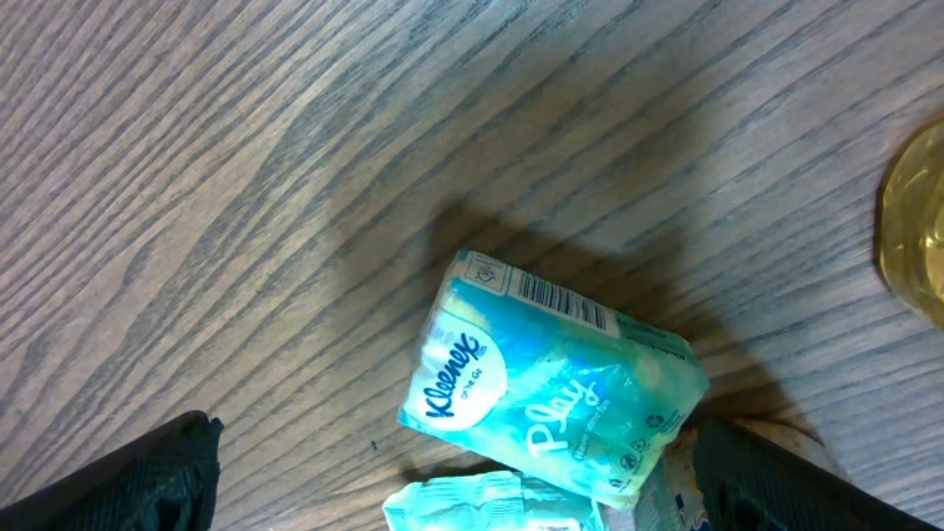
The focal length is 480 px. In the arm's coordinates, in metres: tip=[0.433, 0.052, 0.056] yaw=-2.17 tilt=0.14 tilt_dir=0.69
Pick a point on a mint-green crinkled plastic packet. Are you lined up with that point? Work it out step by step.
Mint-green crinkled plastic packet: at (555, 385)
Going straight down, the gripper lands at: (485, 346)
Gap right in the image: about 0.019 m
Gap up in the image: about -0.010 m
Image right, in the arm's axes = (cos(yaw), sin(yaw)) = (cos(-2.17), sin(-2.17)) = (-0.564, -0.826)
Image up, in the arm's axes = (-sin(yaw), cos(yaw)) = (0.826, -0.564)
Move = gap right * image right + gap up * image up = 0.019 * (-0.564, -0.826) + (-0.010) * (0.826, -0.564) = (-0.019, -0.010) m
Goal = tip + move = (0.433, 0.052) + (-0.019, -0.010) = (0.414, 0.042) m
Distance to move = sqrt((-0.019)^2 + (-0.010)^2) = 0.021 m
Lined up (within 0.02 m)? 0.021 >= 0.02, so no
